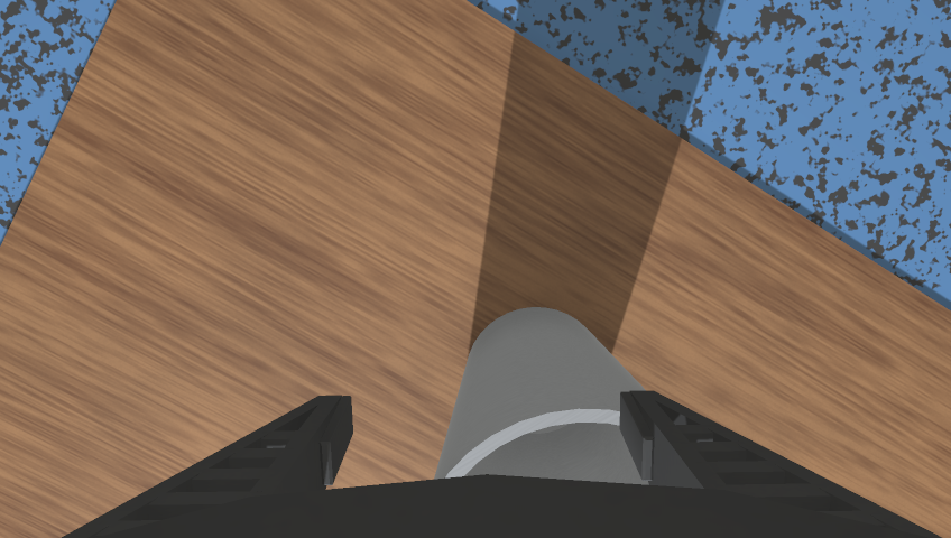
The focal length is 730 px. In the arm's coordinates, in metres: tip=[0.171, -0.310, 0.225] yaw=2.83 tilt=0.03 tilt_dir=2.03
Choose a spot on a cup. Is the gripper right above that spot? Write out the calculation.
Cup: pixel (537, 391)
Where the gripper would land: (475, 245)
Offset right in the image ≈ 0.012 m
Offset up in the image ≈ -0.014 m
Image right, in the arm's axes = (cos(yaw), sin(yaw)) = (cos(2.83), sin(2.83)) = (-0.952, 0.307)
Image up, in the arm's axes = (-sin(yaw), cos(yaw)) = (-0.307, -0.952)
Move = offset right × image right + offset up × image up = 0.012 × (-0.952, 0.307) + (-0.014) × (-0.307, -0.952) = (-0.007, 0.017) m
Goal = tip + move = (0.171, -0.310) + (-0.007, 0.017) = (0.164, -0.293) m
Distance to move = √((-0.007)² + 0.017²) = 0.018 m
Lined up (within 0.02 m)? 0.018 < 0.02, so yes
